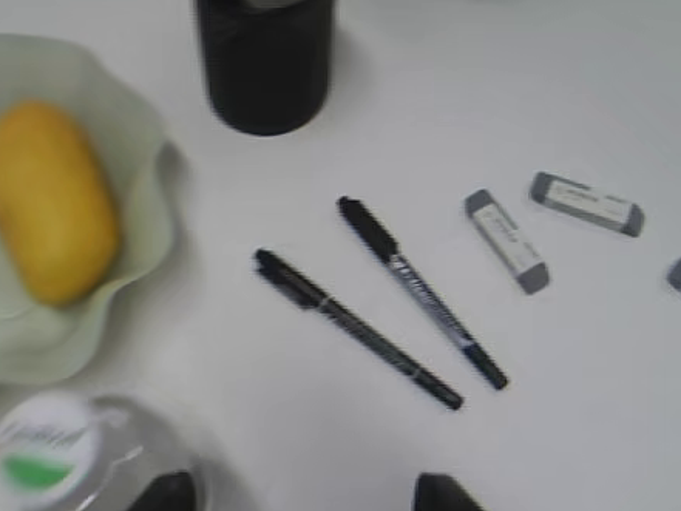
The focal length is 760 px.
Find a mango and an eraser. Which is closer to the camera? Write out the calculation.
Mango: pixel (44, 192), depth ≈ 38.3 cm
Eraser: pixel (487, 213), depth ≈ 42.4 cm
Comparison: 38.3 < 42.4
Closer: mango
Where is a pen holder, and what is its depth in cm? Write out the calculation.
Location: (266, 56)
Edges: (203, 59), (329, 59)
Size in pixels = 329 - 203 = 126 px
Actual size ≈ 7.1 cm
Distance = focal length × actual size / size in pixels = 760 × 7.1 / 126 = 42.8 cm
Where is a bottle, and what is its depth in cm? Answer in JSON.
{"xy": [74, 460], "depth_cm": 21.7}
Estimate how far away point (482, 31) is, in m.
0.47
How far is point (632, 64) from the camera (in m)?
0.46
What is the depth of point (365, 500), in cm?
37.4
